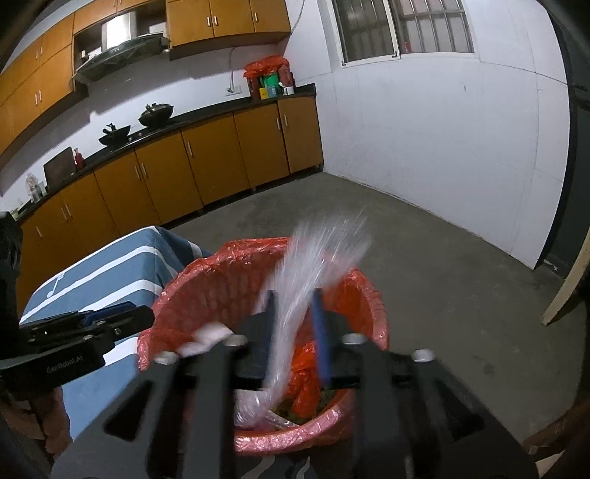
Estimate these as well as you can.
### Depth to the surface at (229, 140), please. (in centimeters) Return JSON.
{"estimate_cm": 159}

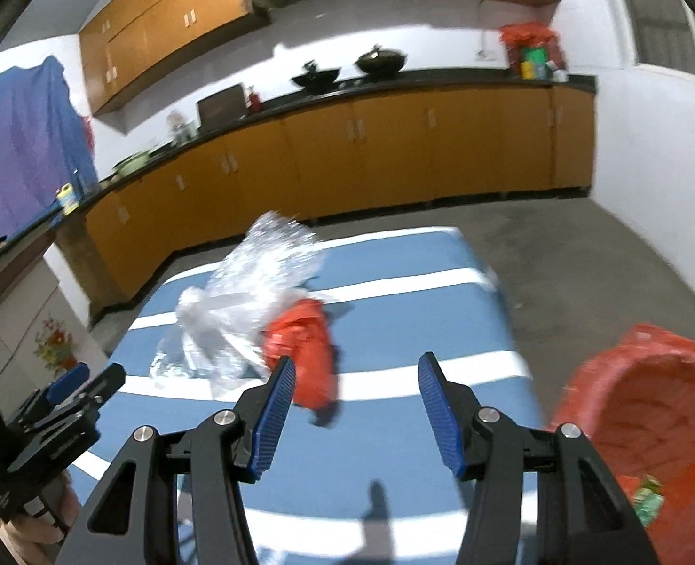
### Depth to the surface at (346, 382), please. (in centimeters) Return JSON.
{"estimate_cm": 24}

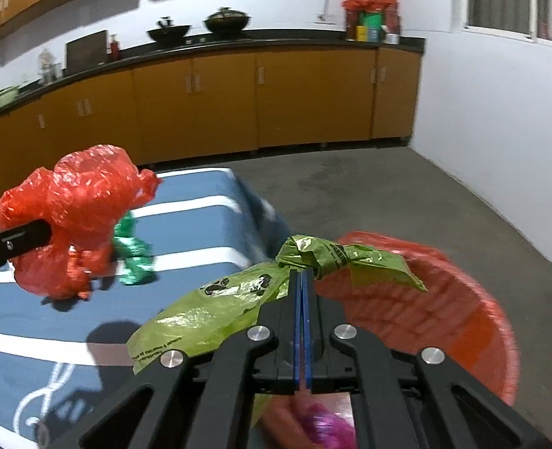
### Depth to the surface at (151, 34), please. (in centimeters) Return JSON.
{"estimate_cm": 141}

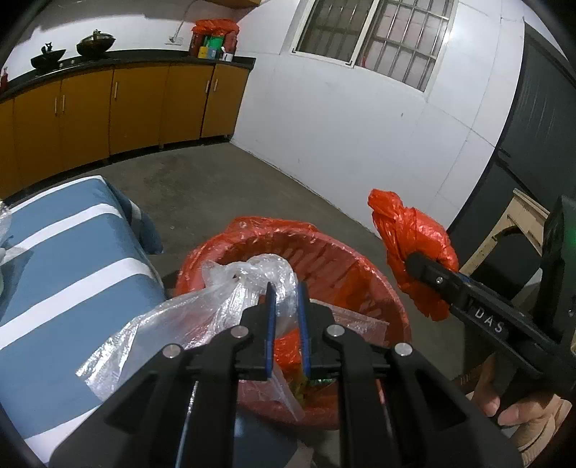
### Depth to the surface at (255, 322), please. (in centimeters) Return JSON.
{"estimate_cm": 9}

